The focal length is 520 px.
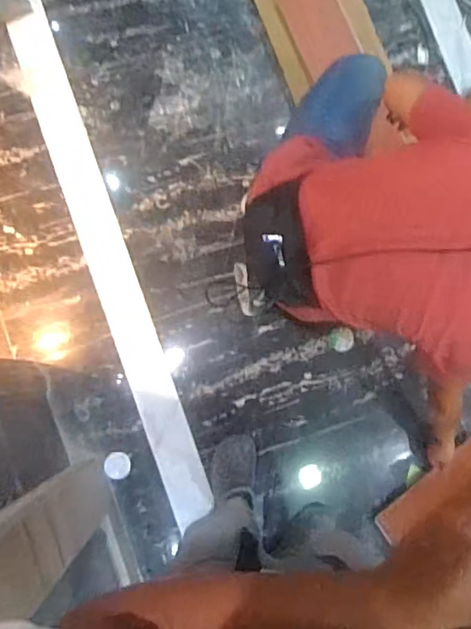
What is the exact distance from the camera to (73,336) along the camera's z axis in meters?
1.486

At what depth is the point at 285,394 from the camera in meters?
1.490

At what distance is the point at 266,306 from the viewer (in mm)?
1477

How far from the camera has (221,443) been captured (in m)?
1.458

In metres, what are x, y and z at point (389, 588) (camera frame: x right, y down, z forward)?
(0.131, 0.232, 0.434)

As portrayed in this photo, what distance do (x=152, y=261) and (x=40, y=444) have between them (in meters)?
0.564

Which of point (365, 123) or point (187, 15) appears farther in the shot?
point (187, 15)

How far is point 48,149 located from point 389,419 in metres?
1.247

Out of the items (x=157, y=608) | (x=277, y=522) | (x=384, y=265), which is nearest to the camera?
(x=157, y=608)

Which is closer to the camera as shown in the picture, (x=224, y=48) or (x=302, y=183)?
(x=302, y=183)

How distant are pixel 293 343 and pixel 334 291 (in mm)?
516

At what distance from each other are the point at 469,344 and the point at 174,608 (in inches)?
27.86

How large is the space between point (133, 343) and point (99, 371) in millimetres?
119

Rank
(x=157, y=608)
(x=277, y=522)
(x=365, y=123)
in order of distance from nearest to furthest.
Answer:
1. (x=157, y=608)
2. (x=365, y=123)
3. (x=277, y=522)

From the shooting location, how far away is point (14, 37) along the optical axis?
1.518 metres

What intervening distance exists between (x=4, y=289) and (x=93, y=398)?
0.391m

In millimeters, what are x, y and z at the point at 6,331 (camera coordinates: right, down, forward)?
(-631, 46, 1493)

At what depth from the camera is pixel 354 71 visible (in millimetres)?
1204

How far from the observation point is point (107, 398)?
1.468m

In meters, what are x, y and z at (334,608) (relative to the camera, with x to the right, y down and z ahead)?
(0.083, 0.245, 0.430)

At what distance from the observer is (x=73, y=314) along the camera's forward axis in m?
1.489

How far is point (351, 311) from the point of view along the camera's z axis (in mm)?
1004

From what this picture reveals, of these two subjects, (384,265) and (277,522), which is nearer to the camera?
(384,265)
